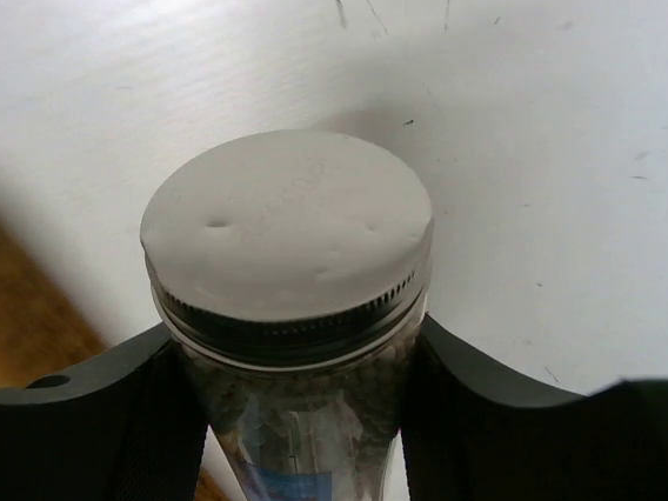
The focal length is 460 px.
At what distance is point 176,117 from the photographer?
0.198 m

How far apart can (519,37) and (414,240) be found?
5.83 inches

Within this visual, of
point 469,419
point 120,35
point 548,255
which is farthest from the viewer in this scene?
point 548,255

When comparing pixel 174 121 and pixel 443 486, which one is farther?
pixel 174 121

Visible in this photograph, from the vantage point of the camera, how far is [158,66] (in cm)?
18.8

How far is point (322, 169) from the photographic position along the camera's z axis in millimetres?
97

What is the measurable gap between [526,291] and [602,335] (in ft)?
0.200

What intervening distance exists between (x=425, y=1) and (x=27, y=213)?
0.669 ft

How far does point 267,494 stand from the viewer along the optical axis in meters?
0.121

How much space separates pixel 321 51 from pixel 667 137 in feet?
0.529

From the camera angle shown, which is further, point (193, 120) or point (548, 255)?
point (548, 255)

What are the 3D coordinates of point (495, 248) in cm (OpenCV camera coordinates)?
(8.2, -0.1, 23.6)

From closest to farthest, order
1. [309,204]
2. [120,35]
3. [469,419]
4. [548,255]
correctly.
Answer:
[469,419] < [309,204] < [120,35] < [548,255]

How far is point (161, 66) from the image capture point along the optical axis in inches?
7.41

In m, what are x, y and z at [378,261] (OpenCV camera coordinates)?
(0.008, 0.002, 0.080)

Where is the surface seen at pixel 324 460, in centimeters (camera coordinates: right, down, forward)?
(-0.2, 4.8, 10.5)

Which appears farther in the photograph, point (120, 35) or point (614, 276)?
point (614, 276)

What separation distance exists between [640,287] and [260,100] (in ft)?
0.727

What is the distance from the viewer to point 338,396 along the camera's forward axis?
9.0cm

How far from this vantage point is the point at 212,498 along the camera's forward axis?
1.016 feet

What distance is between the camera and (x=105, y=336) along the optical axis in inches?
10.05

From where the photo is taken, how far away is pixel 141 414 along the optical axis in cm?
8.1
